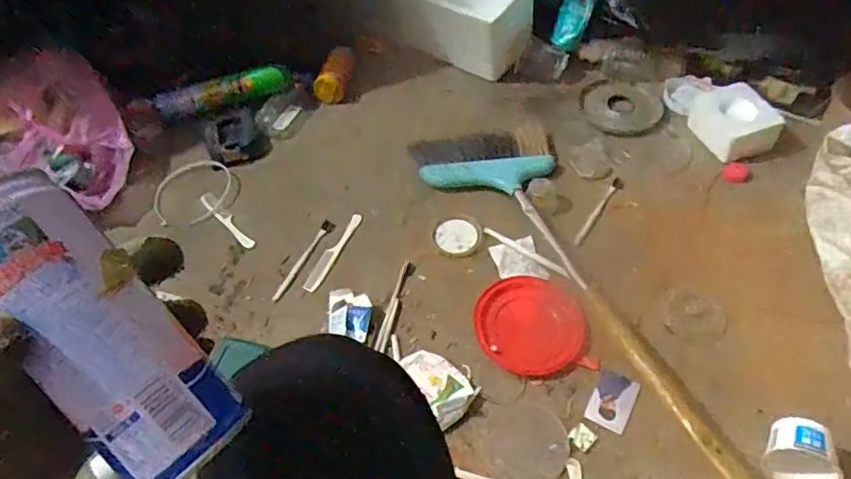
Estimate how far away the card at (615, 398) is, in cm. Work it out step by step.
Opposite edges: (623, 375), (602, 427)
Physical size ≈ 7.6 cm
Size in the image = √((623 - 602)² + (427 - 375)²) = 56 px
Focal length ≈ 580 px
Distance from the camera = focal length × physical size / size in the image = 580 × 7.6 / 56 = 78.7 cm
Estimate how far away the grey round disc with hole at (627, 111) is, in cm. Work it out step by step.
Opposite edges: (580, 103), (665, 110)
Physical size ≈ 15.4 cm
Size in the image = √((665 - 580)² + (110 - 103)²) = 85 px
Distance from the camera = focal length × physical size / size in the image = 580 × 15.4 / 85 = 105.1 cm
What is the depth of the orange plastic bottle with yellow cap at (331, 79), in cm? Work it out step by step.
Opposite edges: (343, 46), (323, 103)
Physical size ≈ 11.5 cm
Size in the image = √((343 - 323)² + (103 - 46)²) = 60 px
Distance from the camera = focal length × physical size / size in the image = 580 × 11.5 / 60 = 111.2 cm
